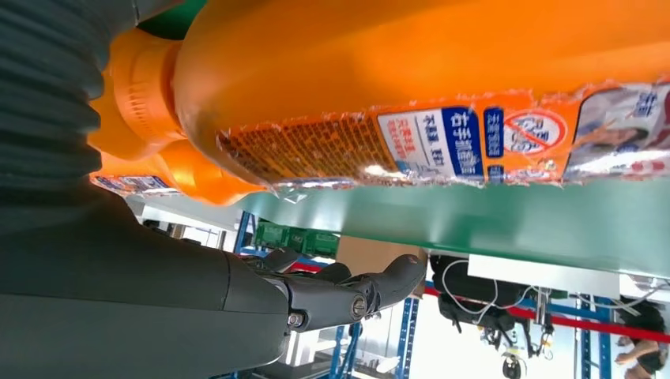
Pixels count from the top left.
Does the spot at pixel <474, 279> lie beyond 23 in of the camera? yes
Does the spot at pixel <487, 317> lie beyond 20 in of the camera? yes
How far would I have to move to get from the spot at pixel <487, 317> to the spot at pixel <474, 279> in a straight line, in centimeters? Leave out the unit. 10.4
